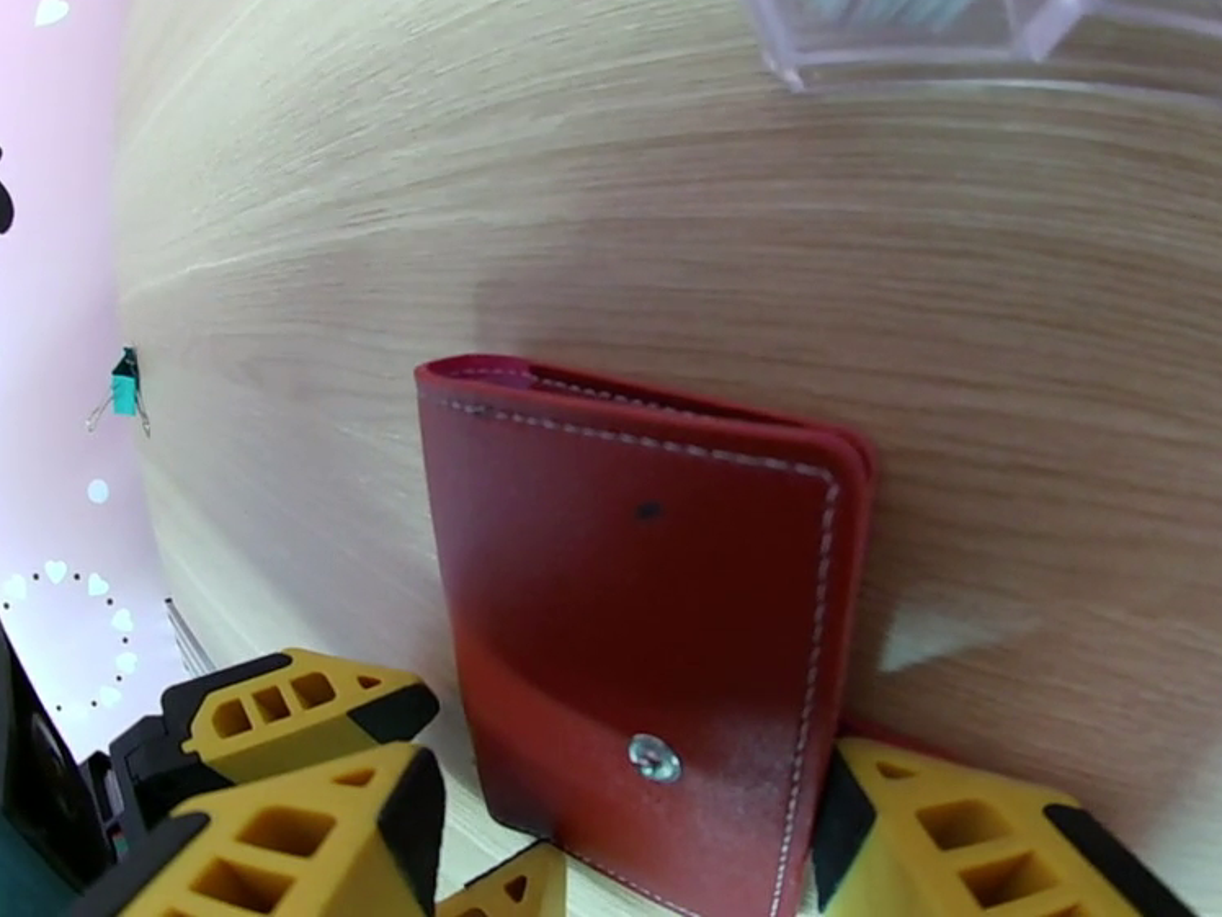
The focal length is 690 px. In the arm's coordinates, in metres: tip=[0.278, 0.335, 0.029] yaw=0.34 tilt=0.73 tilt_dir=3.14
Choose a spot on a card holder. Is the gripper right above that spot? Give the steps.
Card holder: at (644, 594)
Where the gripper would land: (658, 757)
Offset right in the image ≈ -0.001 m
Offset up in the image ≈ 0.029 m
Image right, in the arm's axes = (cos(yaw), sin(yaw)) = (cos(0.34), sin(0.34)) = (0.943, 0.333)
Image up, in the arm's axes = (-sin(yaw), cos(yaw)) = (-0.333, 0.943)
Move = offset right × image right + offset up × image up = -0.001 × (0.943, 0.333) + 0.029 × (-0.333, 0.943) = (-0.011, 0.027) m
Target = tip + move = (0.278, 0.335) + (-0.011, 0.027) = (0.267, 0.362) m
Distance to move = √((-0.011)² + 0.027²) = 0.029 m
Lined up (within 0.02 m)? 0.029 ≥ 0.02, so no
